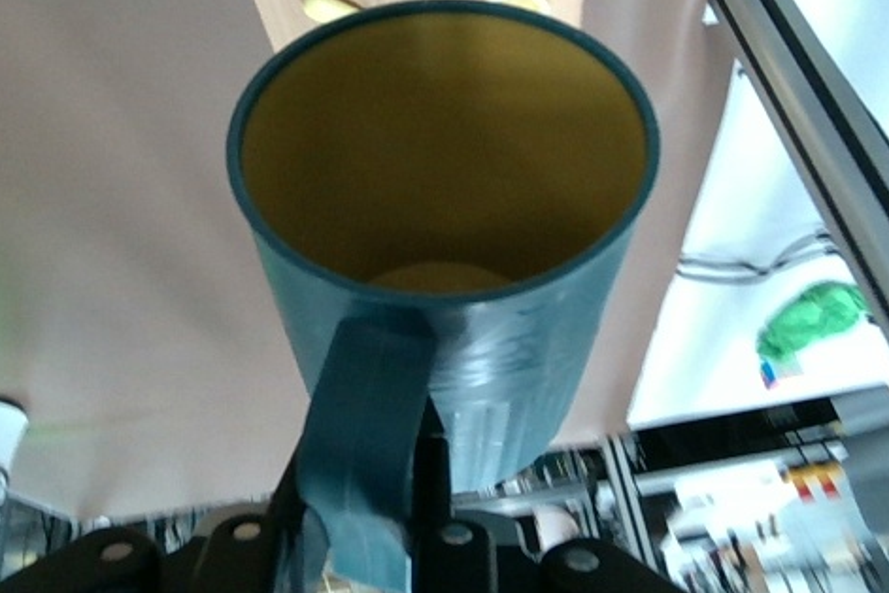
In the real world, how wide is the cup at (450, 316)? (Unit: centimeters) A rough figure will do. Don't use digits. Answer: Seven centimetres
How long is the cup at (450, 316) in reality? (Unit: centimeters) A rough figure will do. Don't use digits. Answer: Eleven centimetres
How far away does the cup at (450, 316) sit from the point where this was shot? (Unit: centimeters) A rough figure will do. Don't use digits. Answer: Twelve centimetres
